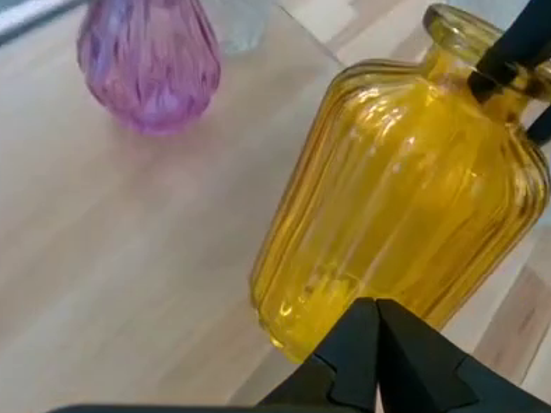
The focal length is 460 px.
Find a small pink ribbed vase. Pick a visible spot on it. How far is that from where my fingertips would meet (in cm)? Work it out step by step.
Where the fingertips would meet: pixel (381, 318), depth: about 11.0 cm
Small pink ribbed vase: pixel (148, 51), depth: about 17.6 cm
Ahead = object depth - fingertip depth = 17.6 - 11.0 = 6.6 cm
Right of the fingertips: about -8.5 cm
Down from the fingertips: about -9.2 cm
Total distance = sqrt(ahead^2 + right^2 + down^2) = sqrt(6.6^2 + (-8.5)^2 + (-9.2)^2) = 14.2 cm
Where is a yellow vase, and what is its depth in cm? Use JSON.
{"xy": [416, 150], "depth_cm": 11.5}
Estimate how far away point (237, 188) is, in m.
0.239
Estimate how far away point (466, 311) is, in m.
0.323
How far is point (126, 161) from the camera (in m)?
0.222
